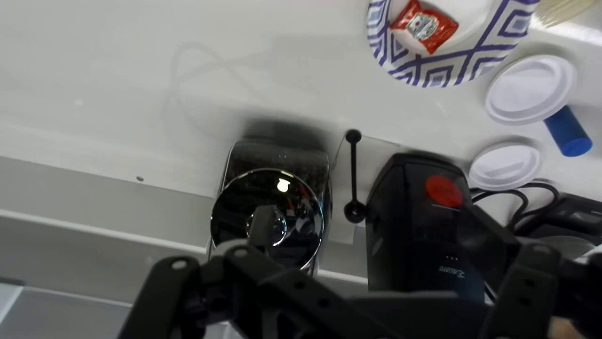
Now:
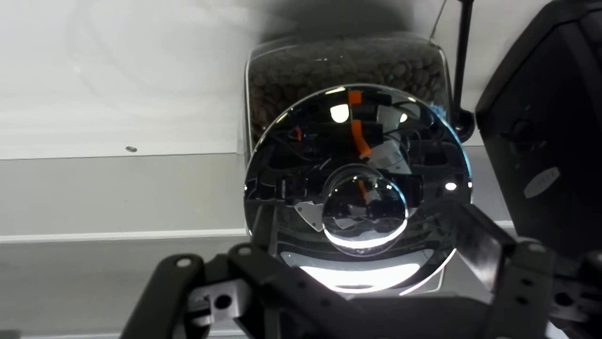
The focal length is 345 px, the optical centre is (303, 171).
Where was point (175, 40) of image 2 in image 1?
[195, 124]
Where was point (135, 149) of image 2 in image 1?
[142, 179]
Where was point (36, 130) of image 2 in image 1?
[83, 152]
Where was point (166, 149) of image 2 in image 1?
[163, 184]
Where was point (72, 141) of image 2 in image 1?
[102, 165]
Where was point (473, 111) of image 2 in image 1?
[364, 203]
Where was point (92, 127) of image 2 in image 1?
[121, 159]
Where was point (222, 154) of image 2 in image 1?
[197, 195]
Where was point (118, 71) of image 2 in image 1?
[155, 131]
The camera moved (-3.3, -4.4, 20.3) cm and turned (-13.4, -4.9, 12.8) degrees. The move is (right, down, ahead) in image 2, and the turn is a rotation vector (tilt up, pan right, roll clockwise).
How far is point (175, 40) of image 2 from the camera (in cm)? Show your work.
Same point in image 1: (195, 124)
Lens distortion: small
Without the rotation = (195, 124) rotated by (13.4, 4.9, -12.8) degrees = (205, 64)
Parallax in x = 205 - 175 = 30 px
Pixels from centre = 205 - 303 = -98 px
Depth = (focal length * move right - pixels from centre * move ahead) / parallax = (345 * (-3.3) - (-98) * 20.3) / 30 = (-1138.5 - (-1989.4)) / 30 = 850.9 / 30 = 28.4 cm
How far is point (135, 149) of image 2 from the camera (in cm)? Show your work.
Same point in image 1: (142, 179)
Lens distortion: small
Without the rotation = (142, 179) rotated by (13.4, 4.9, -12.8) degrees = (172, 131)
Parallax in x = 172 - 135 = 37 px
Pixels from centre = 172 - 303 = -131 px
Depth = (focal length * move right - pixels from centre * move ahead) / parallax = (345 * (-3.3) - (-131) * 20.3) / 37 = (-1138.5 - (-2659.3)) / 37 = 1520.8 / 37 = 41.1 cm
